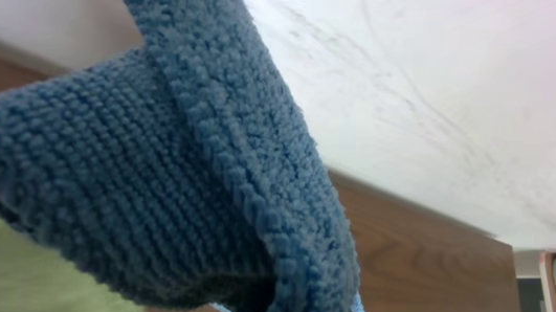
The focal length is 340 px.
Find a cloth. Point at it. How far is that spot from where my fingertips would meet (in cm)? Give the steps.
Where the fingertips would meet: at (304, 309), depth: about 9.5 cm
Cloth: at (146, 163), depth: about 6.7 cm
Ahead = object depth - fingertip depth = 6.7 - 9.5 = -2.8 cm
Right of the fingertips: about -3.1 cm
Down from the fingertips: about -3.9 cm
Distance = sqrt(ahead^2 + right^2 + down^2) = sqrt((-2.8)^2 + (-3.1)^2 + (-3.9)^2) = 5.7 cm
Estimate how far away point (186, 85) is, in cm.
6.5
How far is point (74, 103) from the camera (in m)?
0.064
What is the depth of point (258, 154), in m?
0.069
